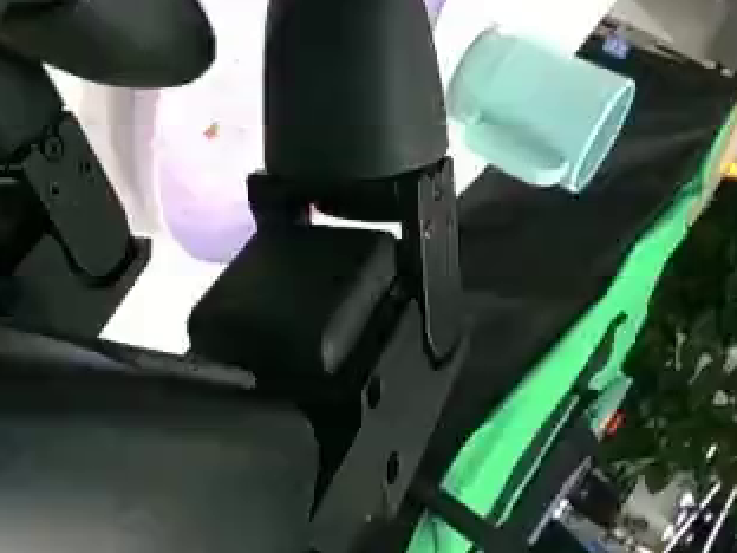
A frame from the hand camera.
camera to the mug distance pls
0.56 m.
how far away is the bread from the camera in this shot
Not in the image.
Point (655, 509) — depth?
4.52 m.
